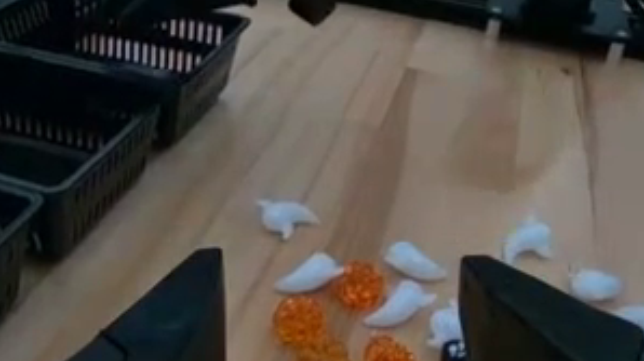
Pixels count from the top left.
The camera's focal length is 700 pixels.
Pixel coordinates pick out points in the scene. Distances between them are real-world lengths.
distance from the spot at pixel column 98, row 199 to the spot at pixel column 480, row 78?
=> Approximately 320 millimeters.
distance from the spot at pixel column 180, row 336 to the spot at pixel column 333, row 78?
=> Approximately 453 millimeters.
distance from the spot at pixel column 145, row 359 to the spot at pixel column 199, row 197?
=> Approximately 317 millimeters.
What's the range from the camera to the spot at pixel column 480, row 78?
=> Approximately 542 millimeters.
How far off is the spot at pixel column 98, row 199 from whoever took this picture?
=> Approximately 339 millimeters.
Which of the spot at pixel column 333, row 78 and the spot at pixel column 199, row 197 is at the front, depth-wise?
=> The spot at pixel column 199, row 197.
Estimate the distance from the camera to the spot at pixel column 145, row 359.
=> Approximately 69 millimeters.
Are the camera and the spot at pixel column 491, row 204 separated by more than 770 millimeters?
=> No.
